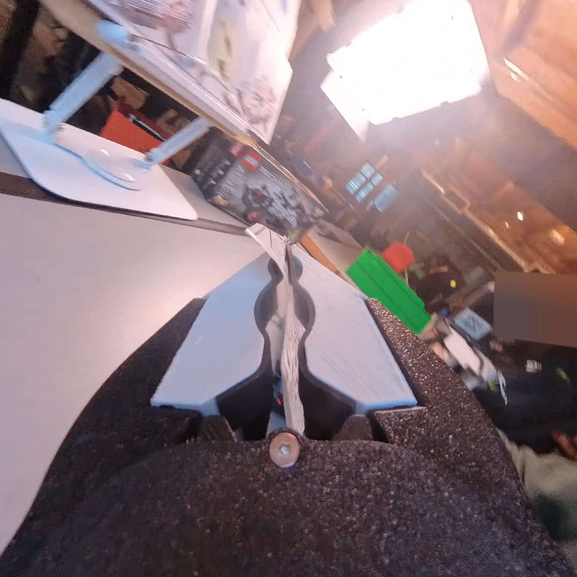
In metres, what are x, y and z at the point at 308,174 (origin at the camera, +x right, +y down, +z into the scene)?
(0.069, -0.380, 0.892)

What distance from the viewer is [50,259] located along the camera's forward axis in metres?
0.233

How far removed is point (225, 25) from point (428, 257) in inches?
204.44

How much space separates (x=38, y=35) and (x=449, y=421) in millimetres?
3170

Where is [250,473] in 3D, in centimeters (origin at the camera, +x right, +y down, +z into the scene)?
(-0.7, 3.3, 5.0)

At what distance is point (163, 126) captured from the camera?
6.310 ft

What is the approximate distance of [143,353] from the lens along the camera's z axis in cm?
7.8

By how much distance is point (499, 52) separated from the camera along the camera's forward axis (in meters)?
2.874

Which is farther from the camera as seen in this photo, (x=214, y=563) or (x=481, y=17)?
(x=481, y=17)

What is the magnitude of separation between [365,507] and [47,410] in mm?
199

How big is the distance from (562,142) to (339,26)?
410.9 centimetres

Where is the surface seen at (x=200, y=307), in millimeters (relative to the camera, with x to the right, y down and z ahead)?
(-29, 6, 94)

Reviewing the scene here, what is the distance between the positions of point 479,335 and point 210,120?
49.1 cm

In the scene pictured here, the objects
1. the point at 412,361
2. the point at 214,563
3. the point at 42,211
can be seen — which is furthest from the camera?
the point at 42,211

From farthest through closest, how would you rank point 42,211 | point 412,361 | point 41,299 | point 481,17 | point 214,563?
point 481,17, point 42,211, point 41,299, point 412,361, point 214,563

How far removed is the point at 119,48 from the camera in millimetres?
231

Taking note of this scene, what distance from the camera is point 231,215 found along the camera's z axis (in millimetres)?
606

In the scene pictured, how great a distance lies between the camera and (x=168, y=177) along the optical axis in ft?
1.622

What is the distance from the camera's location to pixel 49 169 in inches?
11.78

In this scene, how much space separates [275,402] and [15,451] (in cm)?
20.4

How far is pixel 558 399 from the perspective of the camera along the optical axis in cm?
91.9

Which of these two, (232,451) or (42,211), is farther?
(42,211)

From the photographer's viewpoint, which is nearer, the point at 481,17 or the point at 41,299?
the point at 41,299
